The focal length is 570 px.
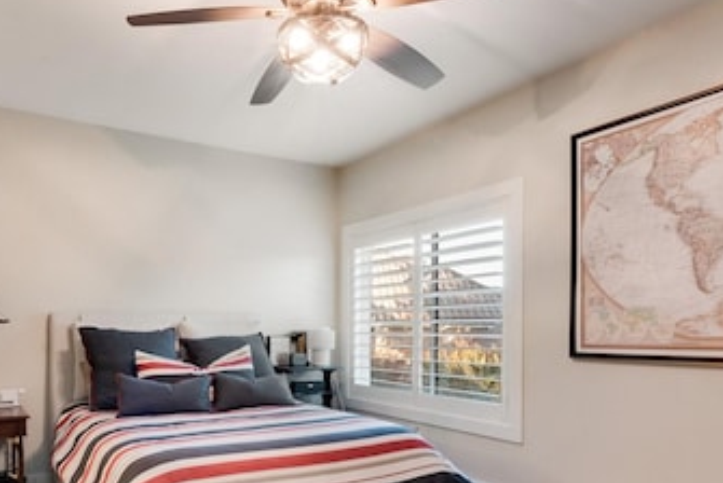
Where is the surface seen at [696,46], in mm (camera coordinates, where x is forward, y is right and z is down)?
(2982, 1495, -852)

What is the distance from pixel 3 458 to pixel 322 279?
2.83 metres

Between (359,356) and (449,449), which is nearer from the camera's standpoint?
(449,449)

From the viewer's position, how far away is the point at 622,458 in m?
2.96

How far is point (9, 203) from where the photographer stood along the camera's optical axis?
3.59 meters

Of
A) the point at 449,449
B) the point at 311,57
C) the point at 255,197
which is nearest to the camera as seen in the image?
the point at 311,57

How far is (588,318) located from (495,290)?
0.66m

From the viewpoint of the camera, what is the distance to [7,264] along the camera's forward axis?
353 centimetres

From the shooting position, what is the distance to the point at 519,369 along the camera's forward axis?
11.4 feet

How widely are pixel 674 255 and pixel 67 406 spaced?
3598mm

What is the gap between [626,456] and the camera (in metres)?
2.94

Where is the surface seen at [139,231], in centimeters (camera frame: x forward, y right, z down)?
(408, -165, -6)

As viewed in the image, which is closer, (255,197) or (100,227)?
(100,227)

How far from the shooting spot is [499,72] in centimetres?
352

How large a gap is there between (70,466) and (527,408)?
2595 millimetres

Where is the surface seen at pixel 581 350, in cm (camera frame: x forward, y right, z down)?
(319, 116, 61)

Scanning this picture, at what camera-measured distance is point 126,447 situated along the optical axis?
7.27 feet

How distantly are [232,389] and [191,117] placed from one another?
188cm

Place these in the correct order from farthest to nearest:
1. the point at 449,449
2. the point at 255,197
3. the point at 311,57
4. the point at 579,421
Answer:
the point at 255,197 > the point at 449,449 > the point at 579,421 > the point at 311,57

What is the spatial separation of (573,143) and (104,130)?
3.05 metres

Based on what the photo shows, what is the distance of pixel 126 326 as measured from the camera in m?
3.81

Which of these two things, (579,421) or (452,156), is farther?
(452,156)

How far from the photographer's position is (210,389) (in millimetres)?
3268
